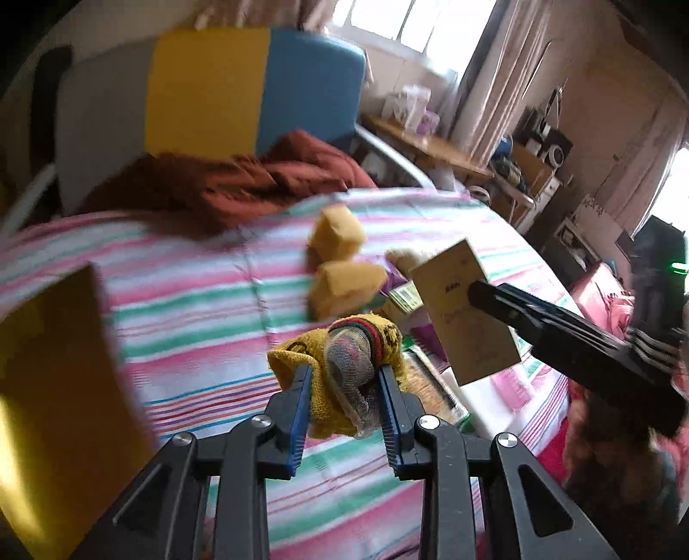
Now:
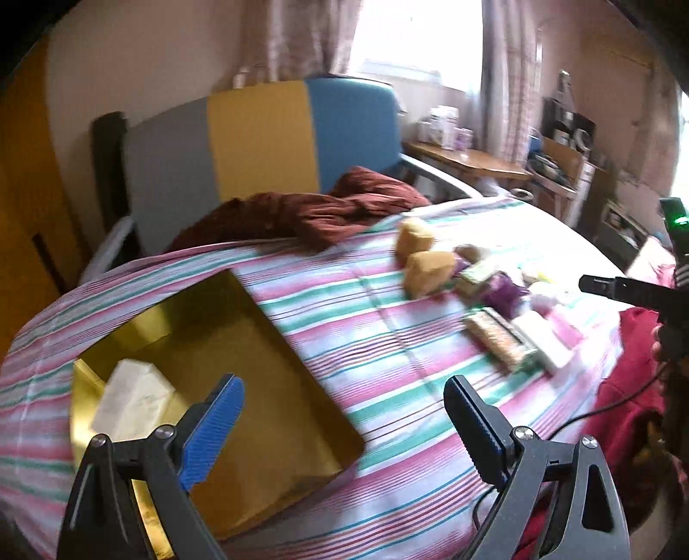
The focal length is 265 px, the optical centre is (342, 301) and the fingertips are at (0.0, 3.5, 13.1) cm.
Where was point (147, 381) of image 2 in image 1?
out of view
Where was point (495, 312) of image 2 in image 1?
[425, 355]
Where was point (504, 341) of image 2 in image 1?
[431, 402]
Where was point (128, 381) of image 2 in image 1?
out of view
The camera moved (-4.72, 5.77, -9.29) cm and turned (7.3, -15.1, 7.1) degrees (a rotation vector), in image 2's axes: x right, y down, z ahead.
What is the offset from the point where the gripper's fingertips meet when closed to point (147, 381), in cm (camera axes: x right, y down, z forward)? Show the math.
In image 1: out of view, so can't triangulate
Estimated depth ≈ 20.9 cm
Right of the camera ≈ -20.1 cm
Down from the camera ≈ 8.2 cm
Offset = (right, down, depth) - fingertips = (-20.1, 8.2, 20.9) - (0.0, 3.5, 13.1) = (-20.1, 4.7, 7.8) cm
Would closing now pinch that exact spot? no
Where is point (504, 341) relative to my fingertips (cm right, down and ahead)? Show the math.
In image 1: (431, 402)
Lens distortion: large, but it mostly cancels out here
Without the rotation = (431, 402) rotated by (-7.3, 15.1, -7.1) degrees = (545, 443)
Shift in y = 443 - 341 = 102 px
Pixels from centre = 443 - 301 = 142 px
Depth = (focal length · move down - pixels from centre · move ahead) / shift = (265 · 5.77 - 142 · (-9.29)) / 102 = (1529.05 - (-1319.18)) / 102 = 2848.23 / 102 = 27.9 cm
Right of the camera ≈ 19.9 cm
Down from the camera ≈ 4.9 cm
Offset = (right, down, depth) - fingertips = (19.9, 4.9, 27.9) - (0.0, 3.5, 13.1) = (19.9, 1.4, 14.8) cm
Would closing now pinch that exact spot? no
